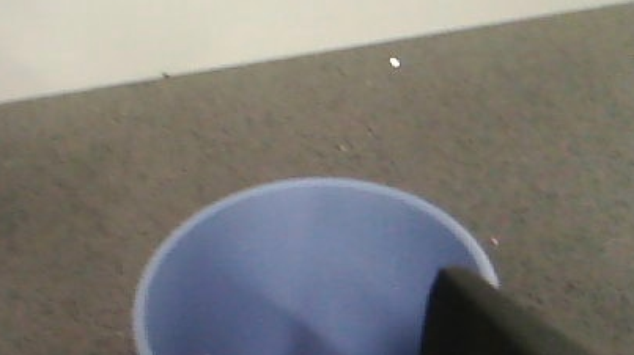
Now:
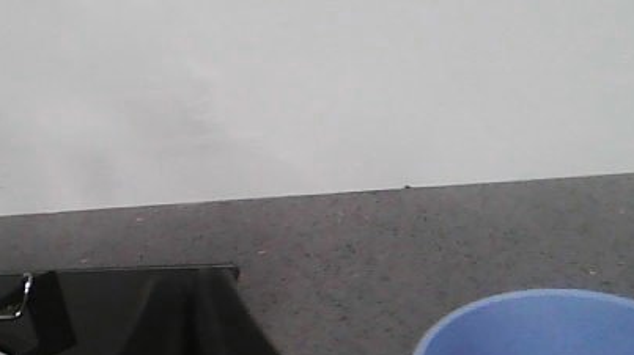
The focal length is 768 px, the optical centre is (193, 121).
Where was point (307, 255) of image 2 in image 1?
[60, 161]
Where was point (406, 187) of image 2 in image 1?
[164, 75]
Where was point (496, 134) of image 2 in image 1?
[250, 12]
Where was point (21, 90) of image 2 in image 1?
out of view
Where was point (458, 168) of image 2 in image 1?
[215, 51]
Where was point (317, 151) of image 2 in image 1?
[67, 44]
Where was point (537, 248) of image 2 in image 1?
[291, 129]
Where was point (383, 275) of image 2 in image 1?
[140, 174]
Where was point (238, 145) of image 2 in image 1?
out of view
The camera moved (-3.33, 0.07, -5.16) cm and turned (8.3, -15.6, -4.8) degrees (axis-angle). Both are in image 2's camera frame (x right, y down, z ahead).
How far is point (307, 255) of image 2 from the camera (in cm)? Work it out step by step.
Match in image 1: (60, 161)
Lens distortion: small
Corrected for the turn = (60, 161) rotated by (-8.3, 15.6, 4.8) degrees = (263, 271)
Disparity in x = 263 - 307 = -44 px
Pixels from centre = 263 - 193 = 70 px
Depth = (focal length * move right - pixels from centre * move ahead) / disparity = (768 * (-3.33) - 70 * (-5.16)) / (-44) = (-2557.44 - (-361.2)) / (-44) = -2196.24 / (-44) = 49.9 cm
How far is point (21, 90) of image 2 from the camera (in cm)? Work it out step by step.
Match in image 1: out of view, so can't triangulate
Estimated depth ~ 60.8 cm
